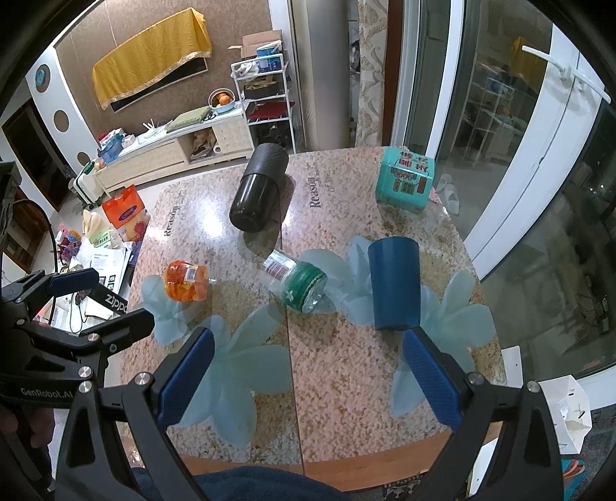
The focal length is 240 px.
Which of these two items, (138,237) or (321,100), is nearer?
(138,237)

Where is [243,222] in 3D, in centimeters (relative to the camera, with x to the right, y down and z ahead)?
(-10.9, -6.4, 37.2)

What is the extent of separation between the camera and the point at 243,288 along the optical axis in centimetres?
35.8

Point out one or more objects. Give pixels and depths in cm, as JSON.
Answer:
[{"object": "speckled table", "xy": [347, 362], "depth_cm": 29.1}]

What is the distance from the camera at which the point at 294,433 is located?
0.808 feet

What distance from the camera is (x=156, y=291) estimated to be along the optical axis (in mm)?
368

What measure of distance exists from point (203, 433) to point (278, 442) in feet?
0.370

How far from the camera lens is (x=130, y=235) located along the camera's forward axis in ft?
2.481

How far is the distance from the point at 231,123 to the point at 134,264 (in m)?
1.233

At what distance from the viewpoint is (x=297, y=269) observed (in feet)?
0.968

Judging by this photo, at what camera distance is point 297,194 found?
1.474 feet

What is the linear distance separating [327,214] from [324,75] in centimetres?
128.2

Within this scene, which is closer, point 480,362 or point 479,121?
point 480,362

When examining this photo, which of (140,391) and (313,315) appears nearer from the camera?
(140,391)

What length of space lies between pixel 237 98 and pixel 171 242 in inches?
64.17

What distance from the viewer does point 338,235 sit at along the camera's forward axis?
0.392m

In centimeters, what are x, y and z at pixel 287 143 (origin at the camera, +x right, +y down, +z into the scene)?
(-17.4, -89.5, 163.5)

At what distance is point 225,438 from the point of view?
0.244 m
